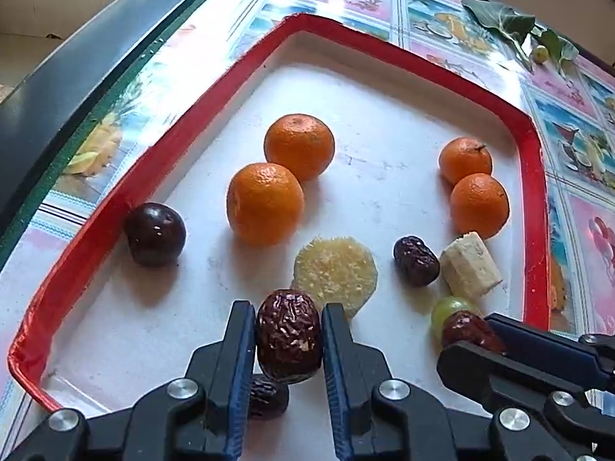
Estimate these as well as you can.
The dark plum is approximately 2.5 centimetres in width.
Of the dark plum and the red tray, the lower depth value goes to the dark plum.
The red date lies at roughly 10.8 centimetres from the camera.
